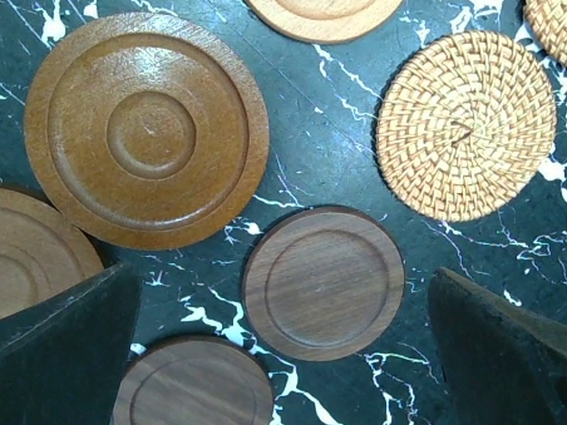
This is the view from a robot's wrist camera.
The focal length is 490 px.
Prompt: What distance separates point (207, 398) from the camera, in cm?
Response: 27

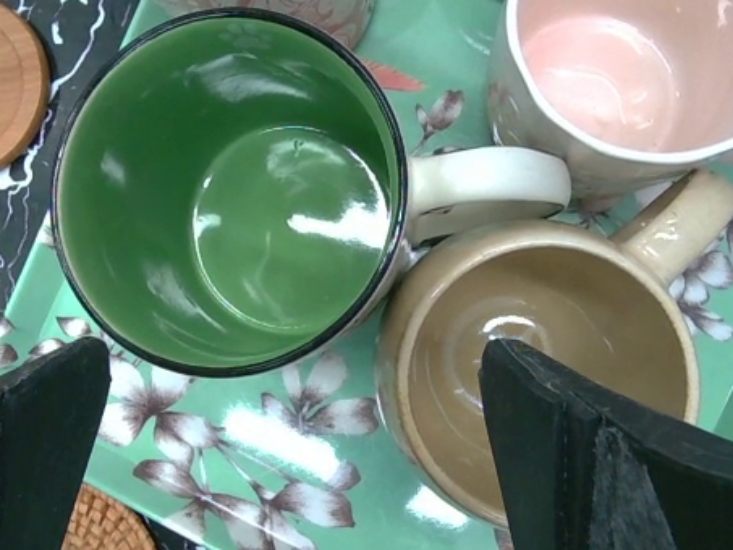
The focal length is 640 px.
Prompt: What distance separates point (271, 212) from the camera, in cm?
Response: 27

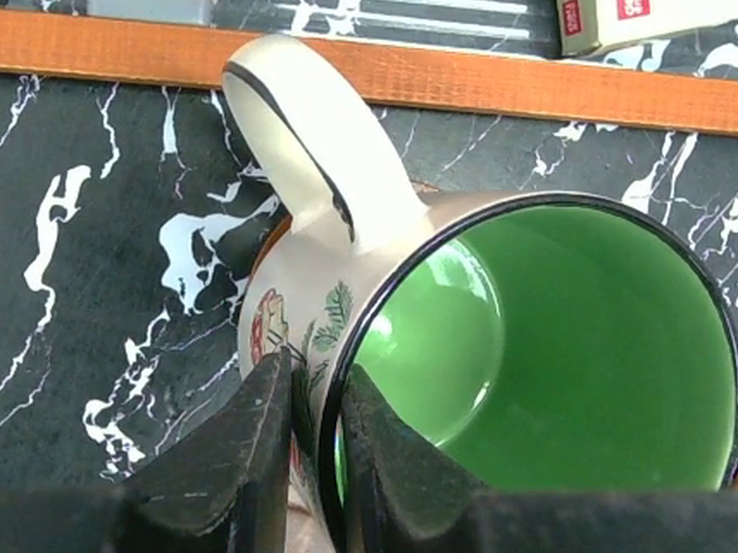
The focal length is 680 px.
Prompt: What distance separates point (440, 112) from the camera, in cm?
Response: 28

